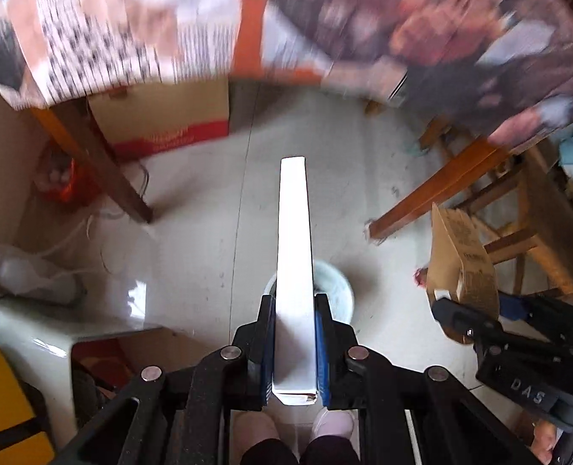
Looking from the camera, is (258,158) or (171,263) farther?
(258,158)

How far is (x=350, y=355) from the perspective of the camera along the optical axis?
76 mm

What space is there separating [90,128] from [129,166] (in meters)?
0.361

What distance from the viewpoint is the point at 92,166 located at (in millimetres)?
363

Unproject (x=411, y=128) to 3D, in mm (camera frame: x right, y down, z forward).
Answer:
(488, -413, 892)

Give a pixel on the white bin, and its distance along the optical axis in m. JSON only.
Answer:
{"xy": [336, 291], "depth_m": 0.534}

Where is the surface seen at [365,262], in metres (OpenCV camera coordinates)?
(0.213, 0.080, 0.683)

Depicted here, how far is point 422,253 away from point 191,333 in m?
0.680

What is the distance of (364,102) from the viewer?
882 mm

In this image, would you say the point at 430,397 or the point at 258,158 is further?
the point at 258,158

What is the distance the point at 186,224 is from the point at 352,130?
1.991ft

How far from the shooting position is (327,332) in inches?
3.53

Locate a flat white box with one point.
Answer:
[294,269]

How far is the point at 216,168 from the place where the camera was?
2.266ft

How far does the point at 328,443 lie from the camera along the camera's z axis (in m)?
0.426

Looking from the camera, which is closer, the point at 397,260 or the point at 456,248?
the point at 456,248

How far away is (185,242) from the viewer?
0.615 m

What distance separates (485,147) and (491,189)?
322mm

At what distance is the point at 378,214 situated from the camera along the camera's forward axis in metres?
0.736
